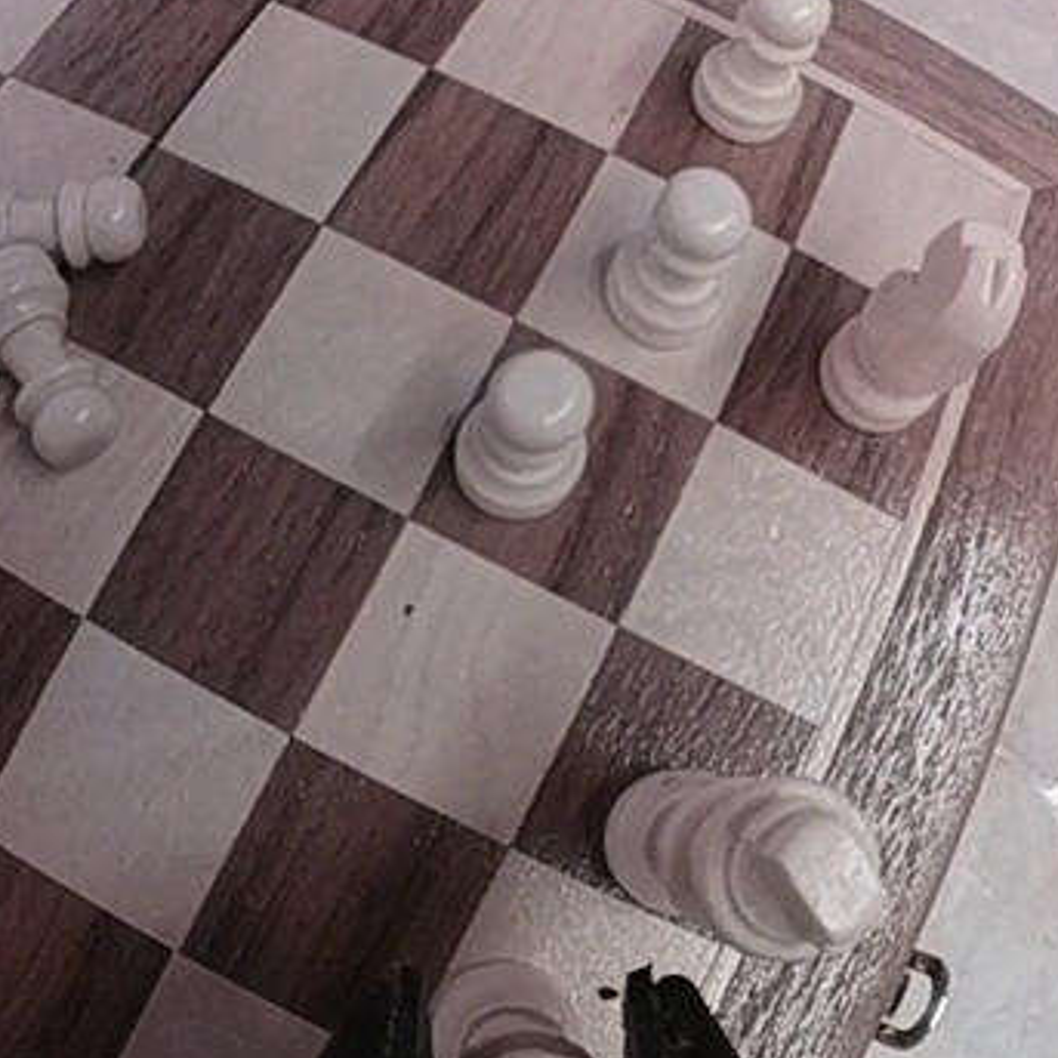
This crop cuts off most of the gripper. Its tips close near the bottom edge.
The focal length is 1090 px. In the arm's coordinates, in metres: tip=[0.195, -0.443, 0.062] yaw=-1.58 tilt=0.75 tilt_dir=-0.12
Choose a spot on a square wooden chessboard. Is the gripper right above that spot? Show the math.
Square wooden chessboard: at (195, 729)
Going straight down, the gripper lands at: (526, 1022)
Offset right in the image ~ -0.036 m
Offset up in the image ~ 0.031 m
Image right, in the arm's axes = (cos(yaw), sin(yaw)) = (cos(-1.58), sin(-1.58)) = (-0.009, -1.000)
Image up, in the arm's axes = (-sin(yaw), cos(yaw)) = (1.000, -0.009)
Move = offset right * image right + offset up * image up = -0.036 * (-0.009, -1.000) + 0.031 * (1.000, -0.009) = (0.031, 0.036) m
Target = tip + move = (0.195, -0.443) + (0.031, 0.036) = (0.226, -0.407) m
Length of the move = sqrt(0.031**2 + 0.036**2) = 0.048 m
Lined up (within 0.02 m)? 0.048 >= 0.02, so no
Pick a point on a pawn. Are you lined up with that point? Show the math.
Pawn: at (751, 72)
Going straight down, the gripper lands at: (526, 1022)
Offset right in the image ~ 0.037 m
Offset up in the image ~ 0.119 m
Image right, in the arm's axes = (cos(yaw), sin(yaw)) = (cos(-1.58), sin(-1.58)) = (-0.009, -1.000)
Image up, in the arm's axes = (-sin(yaw), cos(yaw)) = (1.000, -0.009)
Move = offset right * image right + offset up * image up = 0.037 * (-0.009, -1.000) + 0.119 * (1.000, -0.009) = (0.119, -0.038) m
Target = tip + move = (0.195, -0.443) + (0.119, -0.038) = (0.314, -0.481) m
Length of the move = sqrt(0.119**2 + (-0.038)**2) = 0.125 m
Lined up (within 0.02 m)? 0.125 >= 0.02, so no
